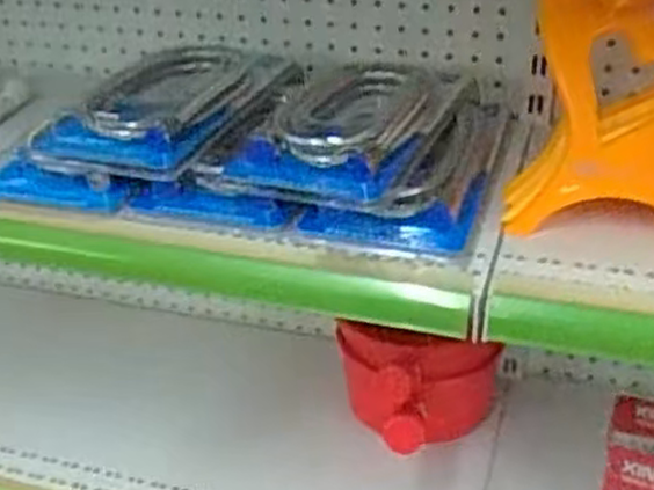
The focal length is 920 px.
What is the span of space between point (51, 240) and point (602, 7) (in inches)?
19.23

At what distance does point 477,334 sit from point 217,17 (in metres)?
0.571

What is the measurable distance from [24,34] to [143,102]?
39.5 cm

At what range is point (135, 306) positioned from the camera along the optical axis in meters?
1.316

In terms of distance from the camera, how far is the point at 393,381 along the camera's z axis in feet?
2.745

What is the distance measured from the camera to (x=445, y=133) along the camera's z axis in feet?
2.821

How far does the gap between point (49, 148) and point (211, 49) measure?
273 millimetres

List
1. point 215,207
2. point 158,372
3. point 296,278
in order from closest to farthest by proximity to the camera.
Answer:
point 296,278 < point 215,207 < point 158,372

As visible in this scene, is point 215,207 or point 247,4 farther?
point 247,4

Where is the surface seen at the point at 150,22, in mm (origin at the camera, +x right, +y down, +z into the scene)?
(-210, -265, 1080)

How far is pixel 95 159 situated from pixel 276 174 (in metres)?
0.167

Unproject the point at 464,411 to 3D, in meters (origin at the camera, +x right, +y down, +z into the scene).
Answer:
(0.151, 0.183, 1.014)

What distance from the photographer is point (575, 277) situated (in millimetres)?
679

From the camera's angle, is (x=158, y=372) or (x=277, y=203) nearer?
(x=277, y=203)

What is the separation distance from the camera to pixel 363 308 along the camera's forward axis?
0.675m

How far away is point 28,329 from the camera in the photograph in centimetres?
134.1

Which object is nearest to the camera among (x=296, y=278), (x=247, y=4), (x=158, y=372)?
(x=296, y=278)

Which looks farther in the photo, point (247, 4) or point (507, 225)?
point (247, 4)

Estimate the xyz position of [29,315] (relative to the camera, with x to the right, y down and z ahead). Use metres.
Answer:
(-0.443, 0.105, 1.362)

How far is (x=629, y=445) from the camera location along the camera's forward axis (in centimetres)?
88.7

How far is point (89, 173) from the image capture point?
79.4 cm

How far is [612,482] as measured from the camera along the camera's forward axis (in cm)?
89.4

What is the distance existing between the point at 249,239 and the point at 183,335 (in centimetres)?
60.0
